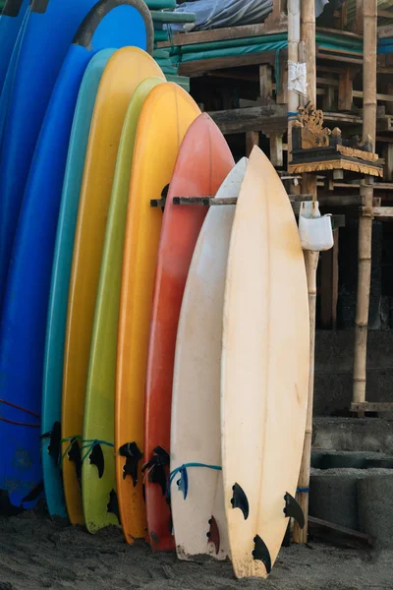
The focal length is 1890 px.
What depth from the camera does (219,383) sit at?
26.9ft

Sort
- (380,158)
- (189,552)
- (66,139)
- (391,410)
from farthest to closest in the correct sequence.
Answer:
(380,158)
(391,410)
(66,139)
(189,552)

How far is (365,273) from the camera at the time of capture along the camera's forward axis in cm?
1437

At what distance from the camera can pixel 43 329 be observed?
31.6ft

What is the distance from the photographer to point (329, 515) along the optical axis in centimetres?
949

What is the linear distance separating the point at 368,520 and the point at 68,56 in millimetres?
2906

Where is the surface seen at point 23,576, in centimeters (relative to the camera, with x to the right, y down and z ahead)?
(-73, 119, 796)

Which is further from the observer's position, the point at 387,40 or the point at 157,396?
the point at 387,40

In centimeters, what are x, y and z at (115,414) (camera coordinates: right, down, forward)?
(-37, 54, 856)

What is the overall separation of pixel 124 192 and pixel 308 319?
1.09m

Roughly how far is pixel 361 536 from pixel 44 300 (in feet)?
6.57

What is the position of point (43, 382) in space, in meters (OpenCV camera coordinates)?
(-0.74, 0.42, 9.18)

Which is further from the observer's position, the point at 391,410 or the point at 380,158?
the point at 380,158

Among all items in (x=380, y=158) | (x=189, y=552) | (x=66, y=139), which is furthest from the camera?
(x=380, y=158)

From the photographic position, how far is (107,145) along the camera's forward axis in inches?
374

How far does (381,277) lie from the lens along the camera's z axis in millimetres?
20266

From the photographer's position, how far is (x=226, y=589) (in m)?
7.63

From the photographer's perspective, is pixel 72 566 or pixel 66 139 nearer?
pixel 72 566

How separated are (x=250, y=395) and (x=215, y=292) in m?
0.54

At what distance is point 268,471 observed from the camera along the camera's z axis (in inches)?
326

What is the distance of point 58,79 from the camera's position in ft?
32.2

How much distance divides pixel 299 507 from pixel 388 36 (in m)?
8.78

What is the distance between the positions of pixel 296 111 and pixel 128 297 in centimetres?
145
